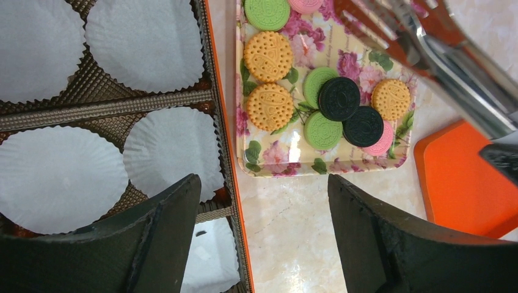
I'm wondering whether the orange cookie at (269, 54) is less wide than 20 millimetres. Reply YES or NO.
NO.

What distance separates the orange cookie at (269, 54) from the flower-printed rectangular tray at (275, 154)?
Approximately 103 millimetres.

